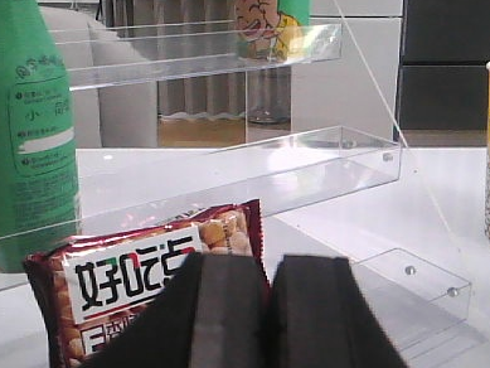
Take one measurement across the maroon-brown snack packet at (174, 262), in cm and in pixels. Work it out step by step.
True size ≈ 14.1 cm
Edges: (42, 317), (261, 226)
Size in the image = √((261 - 42)² + (317 - 226)²) = 237 px
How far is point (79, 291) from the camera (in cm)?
32.4
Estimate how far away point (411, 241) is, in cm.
64.1
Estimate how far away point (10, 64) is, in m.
0.327
